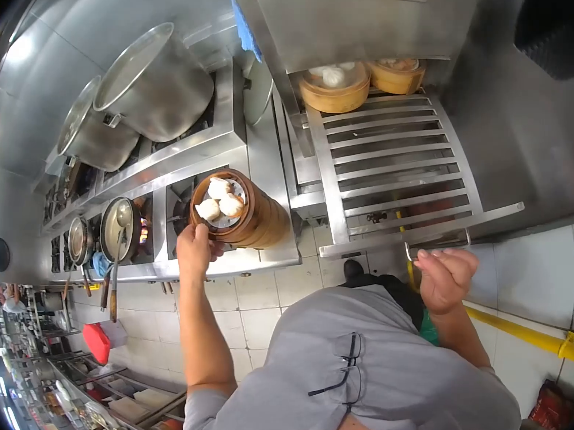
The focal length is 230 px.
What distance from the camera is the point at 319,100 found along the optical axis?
38.8 centimetres

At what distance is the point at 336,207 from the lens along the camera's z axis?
0.375 meters

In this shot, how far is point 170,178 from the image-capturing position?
861 mm

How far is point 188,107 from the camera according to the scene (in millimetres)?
705

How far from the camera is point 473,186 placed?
1.051 feet

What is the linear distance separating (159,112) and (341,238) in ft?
2.574

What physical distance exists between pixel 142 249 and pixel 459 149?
114.2 cm

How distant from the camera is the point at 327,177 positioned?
0.388 meters

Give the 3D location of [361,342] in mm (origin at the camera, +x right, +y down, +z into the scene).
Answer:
(103, 178, 266)

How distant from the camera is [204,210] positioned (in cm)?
42.6

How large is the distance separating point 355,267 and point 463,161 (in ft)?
3.591

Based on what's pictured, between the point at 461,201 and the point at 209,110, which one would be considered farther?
the point at 209,110

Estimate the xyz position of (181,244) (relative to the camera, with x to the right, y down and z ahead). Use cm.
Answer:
(-19.7, 5.4, 38.4)

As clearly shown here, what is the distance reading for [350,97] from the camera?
0.360 m

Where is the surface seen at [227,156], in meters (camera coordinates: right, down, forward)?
(-0.217, -0.214, 0.786)

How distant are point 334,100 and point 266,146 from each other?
468mm

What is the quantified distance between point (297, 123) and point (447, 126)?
1.124 feet

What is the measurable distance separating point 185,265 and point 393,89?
538 mm

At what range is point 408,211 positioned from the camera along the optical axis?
0.338m
